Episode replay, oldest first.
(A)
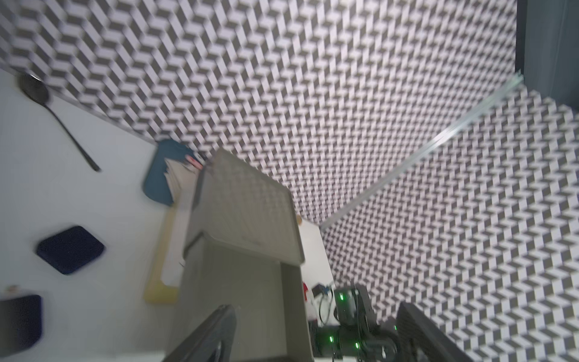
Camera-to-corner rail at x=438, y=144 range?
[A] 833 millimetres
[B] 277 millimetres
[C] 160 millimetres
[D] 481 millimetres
[A]
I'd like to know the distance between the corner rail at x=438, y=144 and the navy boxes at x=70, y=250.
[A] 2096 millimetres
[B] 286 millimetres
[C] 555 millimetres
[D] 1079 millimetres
[D]
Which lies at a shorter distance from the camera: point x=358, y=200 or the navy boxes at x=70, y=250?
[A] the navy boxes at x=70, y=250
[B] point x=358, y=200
[A]
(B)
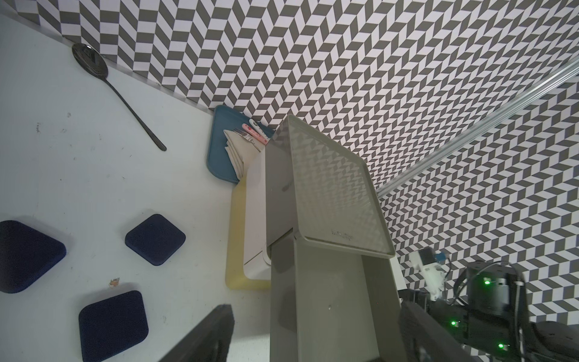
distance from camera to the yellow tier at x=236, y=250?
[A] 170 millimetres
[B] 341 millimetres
[B]
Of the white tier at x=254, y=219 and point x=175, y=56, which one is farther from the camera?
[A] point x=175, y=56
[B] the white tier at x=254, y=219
[A]
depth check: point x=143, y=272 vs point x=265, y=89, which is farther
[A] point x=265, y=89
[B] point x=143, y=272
[A]
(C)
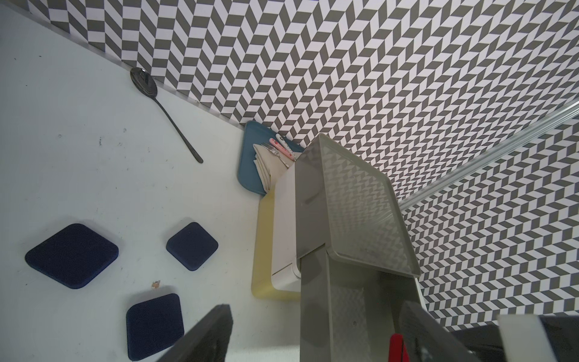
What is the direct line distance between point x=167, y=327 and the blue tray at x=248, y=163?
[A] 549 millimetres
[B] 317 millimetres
[B]
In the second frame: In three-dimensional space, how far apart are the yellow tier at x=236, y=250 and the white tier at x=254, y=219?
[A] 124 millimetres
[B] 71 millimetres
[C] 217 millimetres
[B]
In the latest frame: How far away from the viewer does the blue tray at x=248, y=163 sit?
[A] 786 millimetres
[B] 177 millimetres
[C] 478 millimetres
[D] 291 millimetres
[C]
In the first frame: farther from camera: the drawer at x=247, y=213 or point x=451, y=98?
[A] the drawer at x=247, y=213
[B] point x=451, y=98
[B]
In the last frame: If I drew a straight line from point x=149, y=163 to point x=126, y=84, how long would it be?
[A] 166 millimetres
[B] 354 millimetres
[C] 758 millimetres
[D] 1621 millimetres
[A]
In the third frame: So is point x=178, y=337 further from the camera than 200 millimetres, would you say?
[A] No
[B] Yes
[B]
